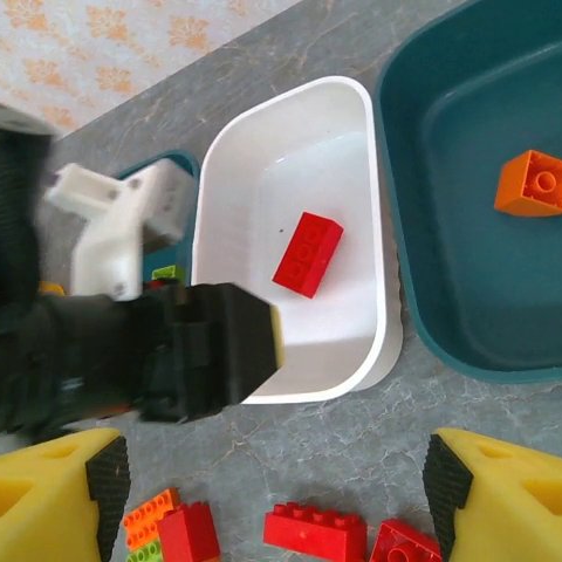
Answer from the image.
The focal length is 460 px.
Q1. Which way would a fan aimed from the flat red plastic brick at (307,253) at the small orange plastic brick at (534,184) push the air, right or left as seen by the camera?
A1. right

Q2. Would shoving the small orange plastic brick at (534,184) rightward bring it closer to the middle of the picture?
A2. no

